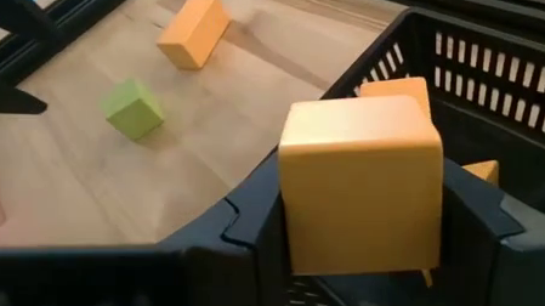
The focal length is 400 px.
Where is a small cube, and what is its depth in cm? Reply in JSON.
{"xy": [359, 151], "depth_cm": 7.5}
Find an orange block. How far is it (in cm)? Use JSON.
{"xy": [192, 34], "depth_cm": 32.1}
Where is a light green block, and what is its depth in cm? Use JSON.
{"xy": [130, 106], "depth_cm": 28.3}
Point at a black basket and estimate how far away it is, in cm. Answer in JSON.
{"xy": [532, 103], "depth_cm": 19.8}
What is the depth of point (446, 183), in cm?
8.2
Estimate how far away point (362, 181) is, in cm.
7.7
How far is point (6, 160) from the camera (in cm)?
33.2
